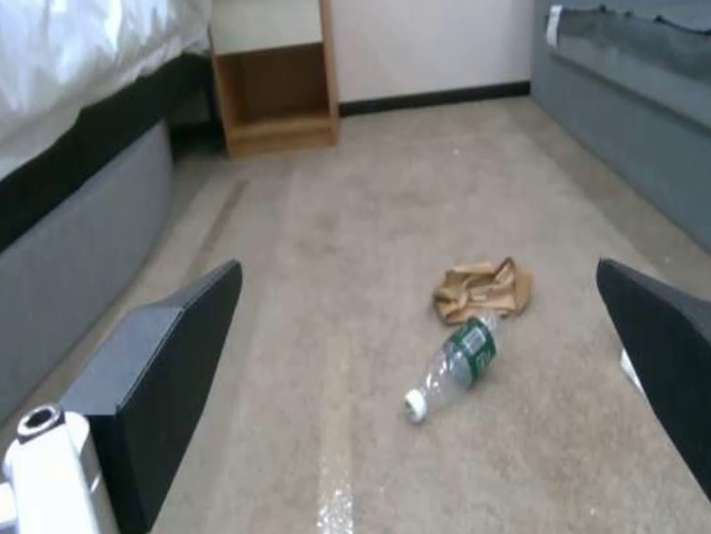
* **crumpled paper position in the image:** column 483, row 289
* **point column 216, row 517 distance from lens:** 54.0cm
* **point column 34, row 336 distance from lens:** 75.8cm
* **true distance the bottle at column 453, row 366 to point column 366, row 463:** 16.5cm
